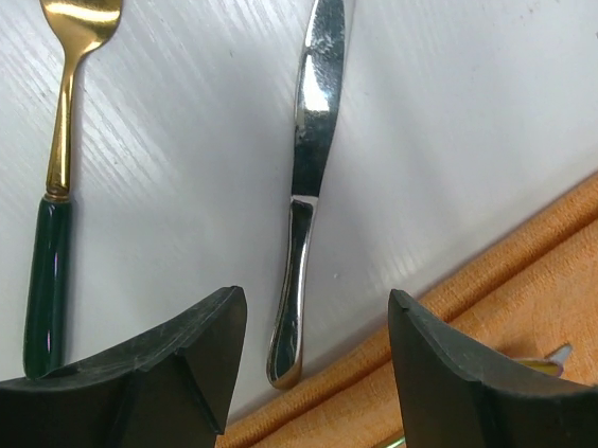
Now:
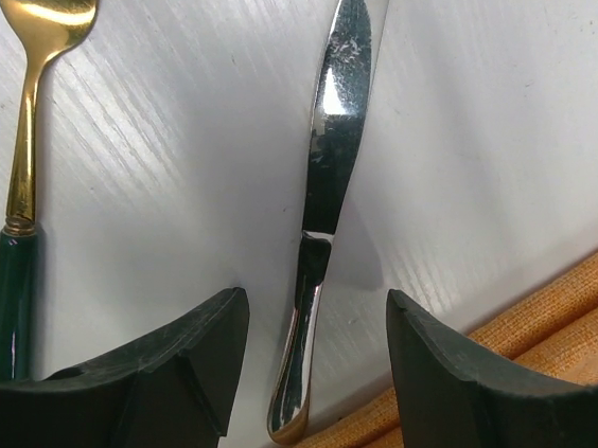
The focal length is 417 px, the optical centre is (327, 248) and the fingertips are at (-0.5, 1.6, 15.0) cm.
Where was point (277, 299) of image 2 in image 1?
[272, 252]
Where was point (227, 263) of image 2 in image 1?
[229, 227]
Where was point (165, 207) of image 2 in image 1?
[176, 178]
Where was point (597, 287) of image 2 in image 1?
[543, 239]
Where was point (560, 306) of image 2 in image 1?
[513, 257]
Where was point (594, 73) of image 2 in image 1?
[527, 58]
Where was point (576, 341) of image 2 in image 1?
[524, 283]
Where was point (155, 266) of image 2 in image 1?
[167, 230]
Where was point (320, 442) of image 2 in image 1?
[313, 383]
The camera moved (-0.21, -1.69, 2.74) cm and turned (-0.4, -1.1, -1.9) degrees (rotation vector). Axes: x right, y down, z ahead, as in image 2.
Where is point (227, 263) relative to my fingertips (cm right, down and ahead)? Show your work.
Match in image 1: (229, 227)
Lens distortion: small
Without the rotation = (229, 227) rotated by (0.4, 1.1, 1.9) degrees = (238, 221)
Disparity in y = 221 − 263 = -42 px
Pixels from centre = 221 − 248 = -27 px
Depth = (focal length × move down − pixels from centre × move ahead) ÷ disparity = (417 × (-1.69) − (-27) × 2.74) ÷ (-42) = (-704.73 − (-73.98)) ÷ (-42) = -630.75 ÷ (-42) = 15.0 cm
Right of the camera = (x − centre x) × depth ÷ focal length = (227 − 327) × 15.0 ÷ 417 = -3.6 cm
Down from the camera = (y − centre y) × depth ÷ focal length = (263 − 248) × 15.0 ÷ 417 = 0.5 cm
Offset = (right, down, depth) − fingertips = (-3.6, 0.5, 15.0) − (-0.5, 1.6, 15.0) = (-3.1, -1.1, 0.0) cm
Is that point where the fingertips would close? maybe
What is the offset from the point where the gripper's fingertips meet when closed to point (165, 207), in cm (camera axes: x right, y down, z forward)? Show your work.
Match in image 1: (176, 178)
Lens distortion: small
Without the rotation = (176, 178) rotated by (0.4, 1.1, 1.9) degrees = (187, 171)
Disparity in y = 171 − 207 = -36 px
Pixels from centre = 171 − 248 = -77 px
Depth = (focal length × move down − pixels from centre × move ahead) ÷ disparity = (417 × (-1.69) − (-77) × 2.74) ÷ (-36) = (-704.73 − (-210.98)) ÷ (-36) = -493.75 ÷ (-36) = 13.7 cm
Right of the camera = (x − centre x) × depth ÷ focal length = (165 − 327) × 13.7 ÷ 417 = -5.3 cm
Down from the camera = (y − centre y) × depth ÷ focal length = (207 − 248) × 13.7 ÷ 417 = -1.3 cm
Offset = (right, down, depth) − fingertips = (-5.3, -1.3, 13.7) − (-0.5, 1.6, 15.0) = (-4.8, -2.9, -1.3) cm
Is that point where the fingertips would close? no
